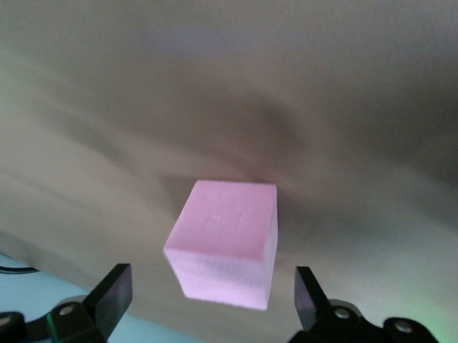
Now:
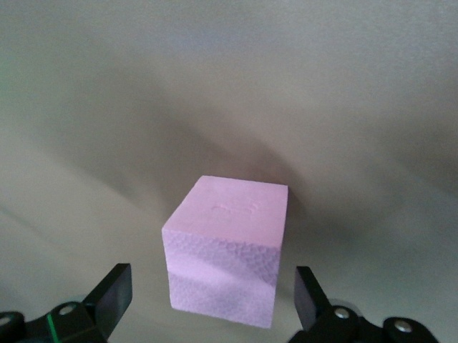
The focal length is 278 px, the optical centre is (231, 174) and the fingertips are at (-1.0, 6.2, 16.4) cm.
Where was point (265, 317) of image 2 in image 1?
[261, 303]
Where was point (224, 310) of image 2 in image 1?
[226, 298]
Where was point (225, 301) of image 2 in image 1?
[226, 293]
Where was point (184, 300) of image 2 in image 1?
[193, 291]
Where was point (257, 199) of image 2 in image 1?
[246, 205]
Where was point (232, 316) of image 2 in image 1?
[234, 302]
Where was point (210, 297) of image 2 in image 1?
[213, 289]
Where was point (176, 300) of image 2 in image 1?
[187, 291]
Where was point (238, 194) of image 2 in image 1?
[229, 201]
